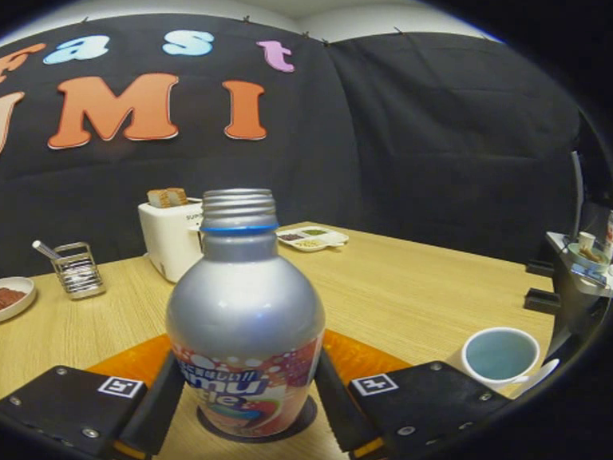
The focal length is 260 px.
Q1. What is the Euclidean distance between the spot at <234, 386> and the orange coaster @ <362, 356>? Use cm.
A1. 5.7

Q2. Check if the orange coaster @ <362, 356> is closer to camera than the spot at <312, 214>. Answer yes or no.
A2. Yes

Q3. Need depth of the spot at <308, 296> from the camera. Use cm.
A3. 9.7

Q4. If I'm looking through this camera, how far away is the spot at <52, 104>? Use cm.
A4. 30.2

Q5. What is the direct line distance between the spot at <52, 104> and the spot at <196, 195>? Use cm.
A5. 45.7

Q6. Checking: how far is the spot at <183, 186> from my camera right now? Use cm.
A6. 53.2

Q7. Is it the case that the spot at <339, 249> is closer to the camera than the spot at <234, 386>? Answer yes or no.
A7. No

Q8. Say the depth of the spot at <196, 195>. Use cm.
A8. 55.2

